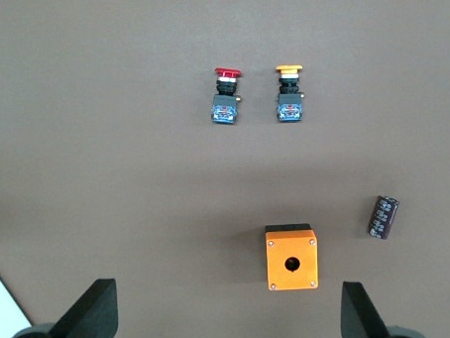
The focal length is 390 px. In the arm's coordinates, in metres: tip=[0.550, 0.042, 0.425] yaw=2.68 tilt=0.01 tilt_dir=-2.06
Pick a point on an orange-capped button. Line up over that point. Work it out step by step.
Orange-capped button: pixel (287, 93)
Going straight down, the gripper lands at: (248, 161)
Offset right in the image: about 0.059 m
Offset up in the image: about 0.102 m
Image right, in the arm's axes = (cos(yaw), sin(yaw)) = (cos(2.68), sin(2.68)) = (-0.895, 0.445)
Image up, in the arm's axes = (-sin(yaw), cos(yaw)) = (-0.445, -0.895)
Move = offset right * image right + offset up * image up = 0.059 * (-0.895, 0.445) + 0.102 * (-0.445, -0.895) = (-0.098, -0.065) m
New position = tip + move = (0.550, 0.042) + (-0.098, -0.065) = (0.452, -0.023) m
Length of the move = sqrt((-0.098)^2 + (-0.065)^2) = 0.118 m
Lined up before moving (within 0.02 m)? 0.118 >= 0.02, so no
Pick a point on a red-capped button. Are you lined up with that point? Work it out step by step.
Red-capped button: pixel (227, 95)
Going straight down, the gripper lands at: (248, 161)
Offset right in the image: about -0.029 m
Offset up in the image: about 0.101 m
Image right, in the arm's axes = (cos(yaw), sin(yaw)) = (cos(2.68), sin(2.68)) = (-0.895, 0.445)
Image up, in the arm's axes = (-sin(yaw), cos(yaw)) = (-0.445, -0.895)
Move = offset right * image right + offset up * image up = -0.029 * (-0.895, 0.445) + 0.101 * (-0.445, -0.895) = (-0.019, -0.103) m
New position = tip + move = (0.550, 0.042) + (-0.019, -0.103) = (0.531, -0.061) m
Length of the move = sqrt((-0.019)^2 + (-0.103)^2) = 0.105 m
Lined up (within 0.02 m)? 0.105 >= 0.02, so no
